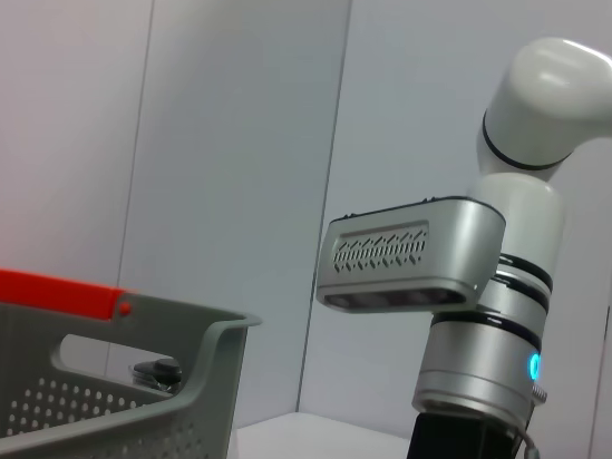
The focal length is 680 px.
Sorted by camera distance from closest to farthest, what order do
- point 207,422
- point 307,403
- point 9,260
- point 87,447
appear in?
point 87,447 → point 207,422 → point 9,260 → point 307,403

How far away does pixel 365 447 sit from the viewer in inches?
33.31

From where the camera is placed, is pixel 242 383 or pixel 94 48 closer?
pixel 94 48

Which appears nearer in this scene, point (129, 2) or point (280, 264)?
point (129, 2)

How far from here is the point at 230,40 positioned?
0.758m

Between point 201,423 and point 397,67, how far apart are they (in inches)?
28.08

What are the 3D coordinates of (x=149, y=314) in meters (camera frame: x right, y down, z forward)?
(-0.104, 0.057, 0.454)

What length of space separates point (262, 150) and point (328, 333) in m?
0.292

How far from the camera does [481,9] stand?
0.922 metres

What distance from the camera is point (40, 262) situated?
56.2 cm

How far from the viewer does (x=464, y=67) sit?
0.923 meters

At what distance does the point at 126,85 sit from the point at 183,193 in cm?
12.9

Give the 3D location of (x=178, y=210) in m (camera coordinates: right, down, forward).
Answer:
(-0.132, -0.020, 0.705)

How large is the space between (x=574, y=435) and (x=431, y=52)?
0.531m

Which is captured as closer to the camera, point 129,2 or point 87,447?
point 87,447

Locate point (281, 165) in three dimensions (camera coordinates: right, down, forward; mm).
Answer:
(-31, -82, 871)

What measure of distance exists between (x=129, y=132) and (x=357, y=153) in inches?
16.13

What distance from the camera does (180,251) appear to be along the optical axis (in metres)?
0.713

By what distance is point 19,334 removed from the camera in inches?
19.11

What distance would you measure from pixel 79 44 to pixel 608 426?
0.723 m

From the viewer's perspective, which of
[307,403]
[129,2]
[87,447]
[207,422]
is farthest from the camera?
[307,403]

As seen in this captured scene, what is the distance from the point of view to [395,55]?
3.153ft

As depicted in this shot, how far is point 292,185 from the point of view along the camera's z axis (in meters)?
0.902
